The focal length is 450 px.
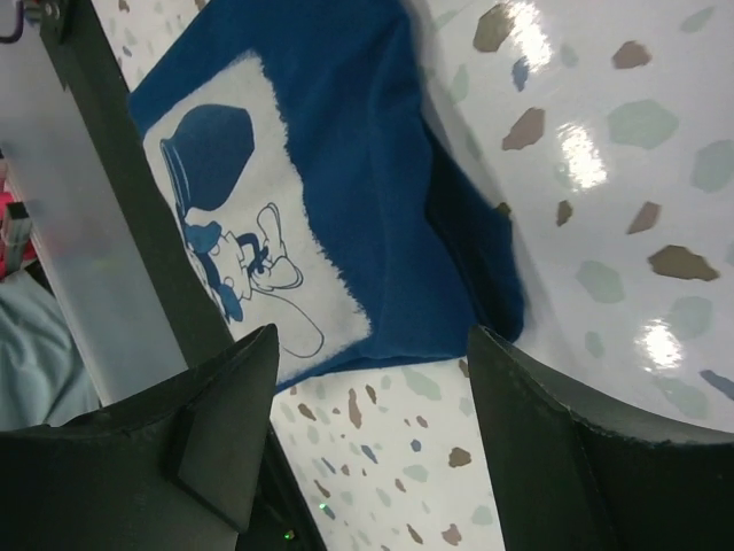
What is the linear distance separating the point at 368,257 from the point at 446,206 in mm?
43

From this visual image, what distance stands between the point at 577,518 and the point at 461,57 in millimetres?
173

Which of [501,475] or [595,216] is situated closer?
[501,475]

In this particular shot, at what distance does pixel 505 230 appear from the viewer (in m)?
0.19

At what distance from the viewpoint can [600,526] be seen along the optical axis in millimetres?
64

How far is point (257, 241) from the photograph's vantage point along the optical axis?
0.24m

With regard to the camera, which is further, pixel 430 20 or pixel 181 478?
pixel 430 20

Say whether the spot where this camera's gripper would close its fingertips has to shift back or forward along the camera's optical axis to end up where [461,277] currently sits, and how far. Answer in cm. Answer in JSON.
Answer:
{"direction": "forward", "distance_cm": 4.0}

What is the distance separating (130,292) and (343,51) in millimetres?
448

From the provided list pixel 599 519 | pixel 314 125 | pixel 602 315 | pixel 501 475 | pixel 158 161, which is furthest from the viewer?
pixel 158 161

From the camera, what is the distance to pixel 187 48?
244 millimetres

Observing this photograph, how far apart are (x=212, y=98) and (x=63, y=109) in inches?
14.73

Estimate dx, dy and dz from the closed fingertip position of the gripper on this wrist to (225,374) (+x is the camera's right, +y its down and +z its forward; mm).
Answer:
(-32, 3, -49)

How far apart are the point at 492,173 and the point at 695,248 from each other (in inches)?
3.11

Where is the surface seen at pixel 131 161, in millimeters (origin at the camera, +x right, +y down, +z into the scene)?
(-231, -114, 421)

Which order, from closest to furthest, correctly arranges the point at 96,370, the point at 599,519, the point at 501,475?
the point at 599,519 < the point at 501,475 < the point at 96,370

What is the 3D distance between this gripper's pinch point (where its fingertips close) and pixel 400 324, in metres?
0.05

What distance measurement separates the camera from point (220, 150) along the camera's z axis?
0.25m

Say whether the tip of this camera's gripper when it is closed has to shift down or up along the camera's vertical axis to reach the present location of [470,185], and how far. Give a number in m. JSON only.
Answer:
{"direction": "up", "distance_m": 0.061}

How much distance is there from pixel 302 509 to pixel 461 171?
34.3 centimetres

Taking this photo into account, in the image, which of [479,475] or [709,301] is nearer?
[709,301]

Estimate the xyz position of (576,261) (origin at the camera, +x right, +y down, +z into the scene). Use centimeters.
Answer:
(7.9, -0.9, 17.8)

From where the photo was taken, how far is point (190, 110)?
25.5 cm

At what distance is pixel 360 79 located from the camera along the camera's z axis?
19.2 cm

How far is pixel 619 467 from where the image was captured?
0.06 metres

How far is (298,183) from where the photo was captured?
0.22 meters

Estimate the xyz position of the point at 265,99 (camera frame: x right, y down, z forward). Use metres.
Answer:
(-0.056, -0.092, 0.225)
